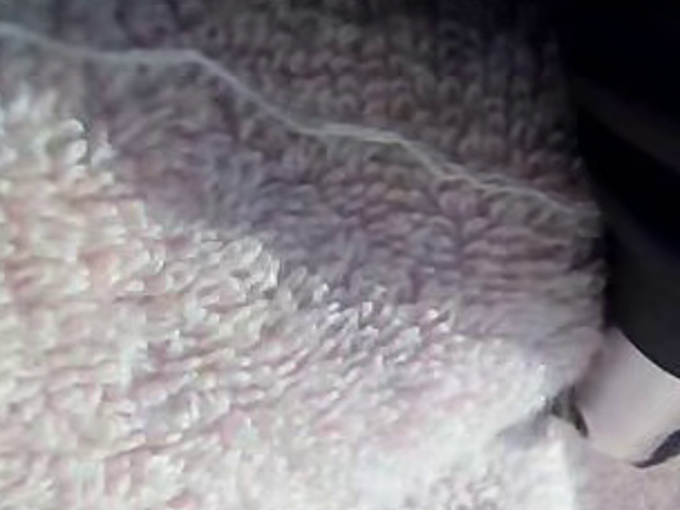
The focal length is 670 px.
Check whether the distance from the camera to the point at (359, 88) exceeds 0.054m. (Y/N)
Y
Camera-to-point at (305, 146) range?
around 0.072m
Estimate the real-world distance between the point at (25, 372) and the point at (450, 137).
around 0.052m
